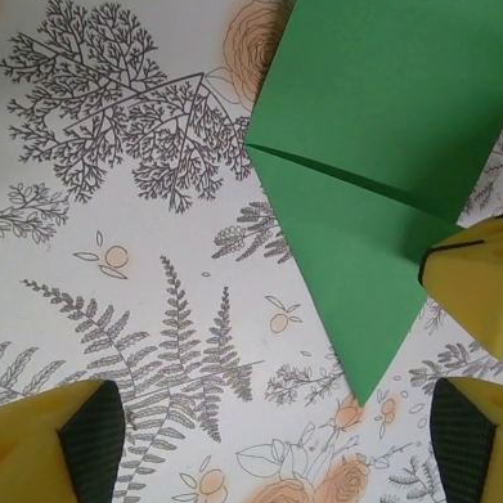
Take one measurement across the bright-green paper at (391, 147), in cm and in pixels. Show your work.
Actual size ≈ 9.3 cm
Edge pixels: (264, 86), (473, 186)
Apparent size = √((473 - 264)² + (186 - 86)²) = 232 px
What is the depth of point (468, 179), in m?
0.201
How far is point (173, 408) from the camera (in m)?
0.182
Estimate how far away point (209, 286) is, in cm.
18.4
